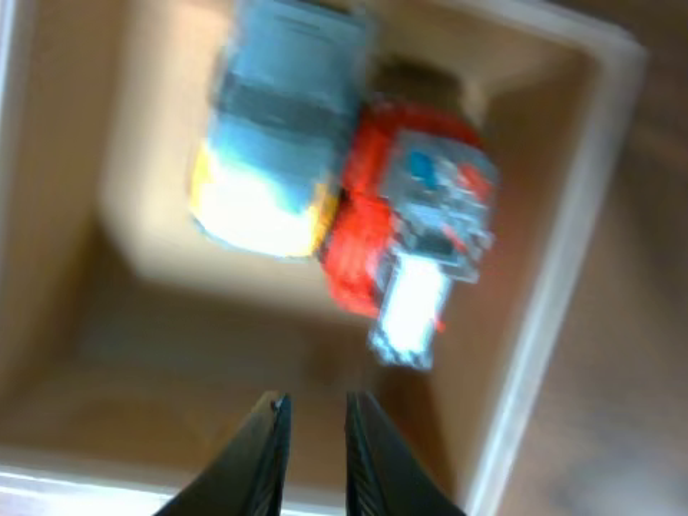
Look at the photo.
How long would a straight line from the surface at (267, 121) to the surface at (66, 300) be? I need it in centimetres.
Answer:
I get 13.8 centimetres.
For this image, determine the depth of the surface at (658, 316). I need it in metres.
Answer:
About 0.293 metres.
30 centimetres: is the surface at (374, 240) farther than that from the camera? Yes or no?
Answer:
No
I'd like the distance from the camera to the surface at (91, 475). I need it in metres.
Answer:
0.168 metres.
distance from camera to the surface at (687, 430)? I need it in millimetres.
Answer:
Roughly 313 millimetres from the viewpoint.
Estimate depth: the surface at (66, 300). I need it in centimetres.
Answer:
Maybe 21.7 centimetres.
